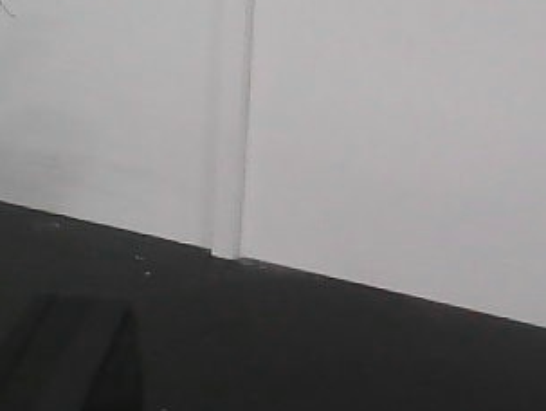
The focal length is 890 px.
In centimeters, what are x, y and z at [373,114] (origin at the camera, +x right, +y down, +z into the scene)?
(9.3, -8.4, 81.7)

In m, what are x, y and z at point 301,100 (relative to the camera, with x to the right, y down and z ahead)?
(0.027, -0.101, 0.847)

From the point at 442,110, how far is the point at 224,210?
0.824 ft

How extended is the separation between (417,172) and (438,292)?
11.8 centimetres

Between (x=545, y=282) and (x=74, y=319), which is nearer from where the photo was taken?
(x=74, y=319)

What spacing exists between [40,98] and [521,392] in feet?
1.941

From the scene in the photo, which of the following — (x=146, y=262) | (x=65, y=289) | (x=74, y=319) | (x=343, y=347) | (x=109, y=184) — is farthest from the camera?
(x=109, y=184)

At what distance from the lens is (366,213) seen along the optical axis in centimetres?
84.9

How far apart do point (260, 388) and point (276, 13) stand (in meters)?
0.351

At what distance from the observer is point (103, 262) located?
898mm

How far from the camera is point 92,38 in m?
0.935

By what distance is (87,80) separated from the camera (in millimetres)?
953

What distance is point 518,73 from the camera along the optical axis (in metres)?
0.745

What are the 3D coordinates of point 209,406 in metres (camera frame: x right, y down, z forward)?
(-0.043, 0.141, 0.657)

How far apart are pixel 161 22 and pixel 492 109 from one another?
1.133 feet

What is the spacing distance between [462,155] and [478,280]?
118 mm

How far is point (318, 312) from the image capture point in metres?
0.809

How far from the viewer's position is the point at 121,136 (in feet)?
3.124

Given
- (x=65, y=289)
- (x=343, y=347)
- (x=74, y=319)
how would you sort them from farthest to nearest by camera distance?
(x=65, y=289)
(x=343, y=347)
(x=74, y=319)

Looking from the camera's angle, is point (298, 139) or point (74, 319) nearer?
point (74, 319)

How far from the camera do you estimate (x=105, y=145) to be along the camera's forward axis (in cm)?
96.5

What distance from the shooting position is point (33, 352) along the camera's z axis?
0.105 metres
